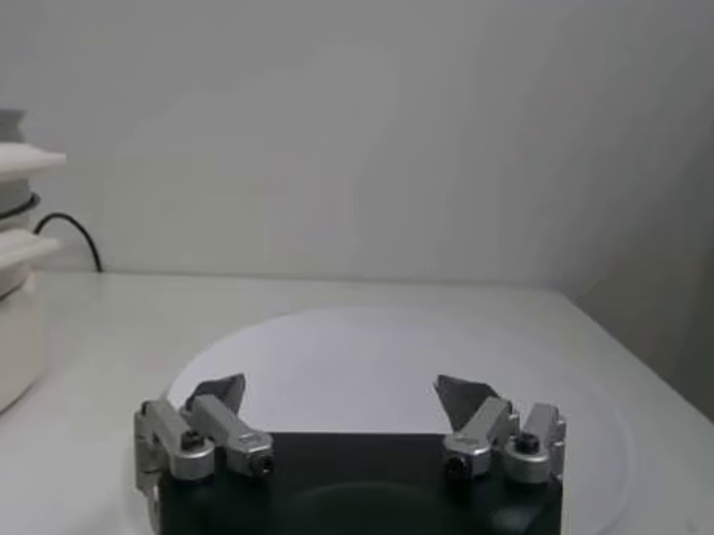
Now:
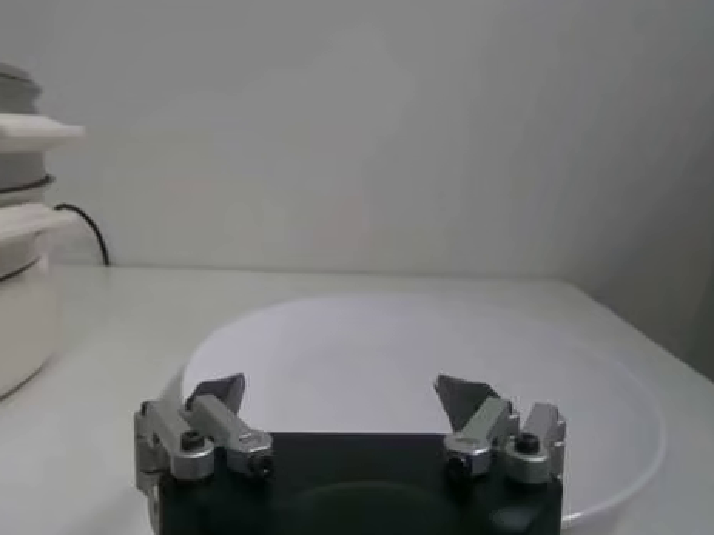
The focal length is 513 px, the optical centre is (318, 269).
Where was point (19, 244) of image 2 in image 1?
[1, 274]
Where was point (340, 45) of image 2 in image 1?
[330, 54]
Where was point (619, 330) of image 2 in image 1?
[603, 345]
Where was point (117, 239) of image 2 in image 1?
[109, 245]
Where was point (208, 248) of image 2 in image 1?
[200, 255]
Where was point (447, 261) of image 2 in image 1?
[437, 269]
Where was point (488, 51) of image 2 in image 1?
[479, 61]
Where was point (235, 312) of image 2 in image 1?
[223, 324]
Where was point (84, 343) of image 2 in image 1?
[72, 358]
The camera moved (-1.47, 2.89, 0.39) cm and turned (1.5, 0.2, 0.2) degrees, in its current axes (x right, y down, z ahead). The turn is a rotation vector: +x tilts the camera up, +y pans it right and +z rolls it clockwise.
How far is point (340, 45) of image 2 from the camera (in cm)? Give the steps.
In image 1: (330, 54)
Lens distortion: small
With the camera's turn undone = (330, 54) rotated by (-1.5, -0.2, -0.2) degrees = (327, 70)
Disparity in y = 70 - 45 = 25 px
Pixels from centre = 70 - 269 = -199 px
Depth = (focal length * move down - pixels from centre * move ahead) / disparity = (513 * 2.89 - (-199) * 0.39) / 25 = (1482.57 - (-77.61)) / 25 = 1560.18 / 25 = 62.4 cm
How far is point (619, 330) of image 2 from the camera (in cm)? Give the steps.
In image 1: (603, 345)
Lens distortion: small
With the camera's turn undone = (603, 345) rotated by (-1.5, -0.2, -0.2) degrees = (602, 358)
Disparity in y = 358 - 330 = 28 px
Pixels from centre = 358 - 269 = 89 px
Depth = (focal length * move down - pixels from centre * move ahead) / disparity = (513 * 2.89 - 89 * 0.39) / 28 = (1482.57 - 34.71) / 28 = 1447.86 / 28 = 51.7 cm
